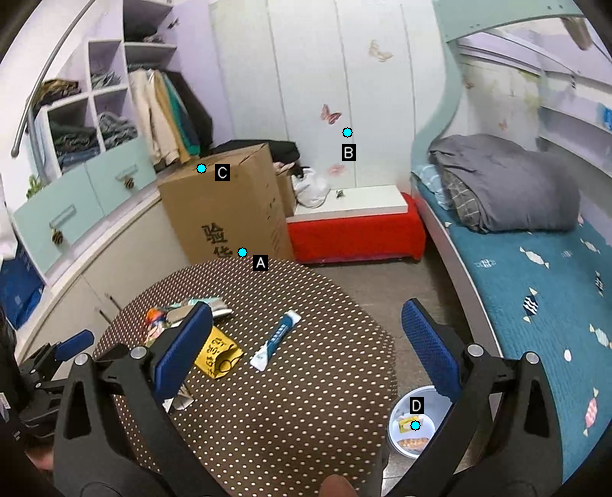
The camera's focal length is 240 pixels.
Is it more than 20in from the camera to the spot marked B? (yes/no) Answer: yes
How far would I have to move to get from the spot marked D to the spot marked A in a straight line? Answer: 39.8in
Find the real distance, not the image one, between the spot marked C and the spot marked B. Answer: 34.9in
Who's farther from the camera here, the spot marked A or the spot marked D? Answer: the spot marked A
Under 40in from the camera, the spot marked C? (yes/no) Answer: yes
